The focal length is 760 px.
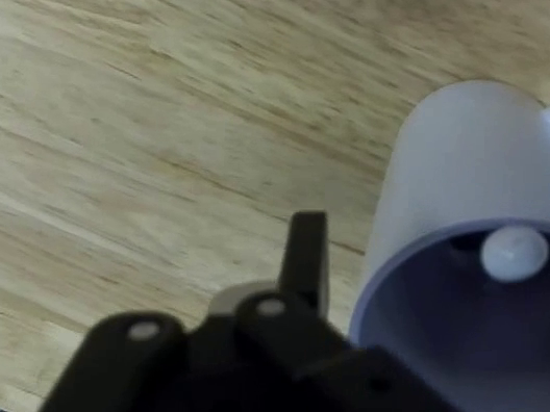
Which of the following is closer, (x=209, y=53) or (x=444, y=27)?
(x=444, y=27)

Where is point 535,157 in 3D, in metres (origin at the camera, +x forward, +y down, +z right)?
(0.217, -0.014, 0.076)

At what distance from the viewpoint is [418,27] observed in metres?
0.292

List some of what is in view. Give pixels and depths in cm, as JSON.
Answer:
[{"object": "mug", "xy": [474, 148], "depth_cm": 22.5}]

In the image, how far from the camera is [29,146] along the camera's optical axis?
0.352 metres

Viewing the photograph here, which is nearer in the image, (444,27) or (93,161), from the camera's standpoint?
(444,27)

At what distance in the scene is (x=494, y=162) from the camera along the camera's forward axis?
211 mm

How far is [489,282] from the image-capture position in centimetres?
28.1

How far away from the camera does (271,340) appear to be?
11.2 cm

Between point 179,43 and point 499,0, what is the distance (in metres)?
0.129

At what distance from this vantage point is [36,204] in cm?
36.6

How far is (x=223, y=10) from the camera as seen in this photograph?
30.5 cm

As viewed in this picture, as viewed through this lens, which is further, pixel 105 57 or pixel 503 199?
pixel 105 57

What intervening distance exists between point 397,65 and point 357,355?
0.717 ft

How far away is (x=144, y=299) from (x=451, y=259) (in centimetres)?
16.0

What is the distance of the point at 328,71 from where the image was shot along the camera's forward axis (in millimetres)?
308

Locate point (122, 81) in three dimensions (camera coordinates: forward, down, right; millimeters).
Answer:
(328, -53, -63)

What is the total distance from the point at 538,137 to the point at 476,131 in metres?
0.020
